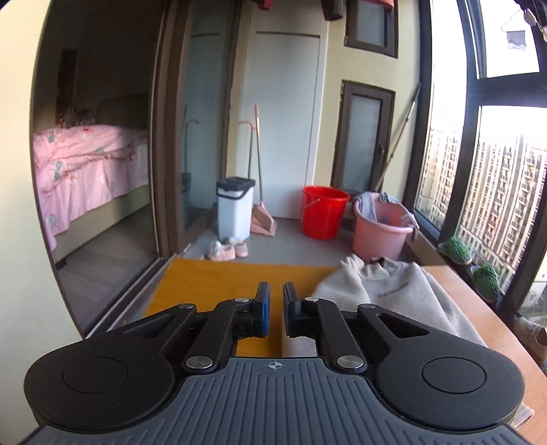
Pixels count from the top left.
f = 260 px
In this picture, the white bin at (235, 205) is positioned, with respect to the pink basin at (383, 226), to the left.
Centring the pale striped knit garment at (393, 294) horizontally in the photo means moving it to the left.
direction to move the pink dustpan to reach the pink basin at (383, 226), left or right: right
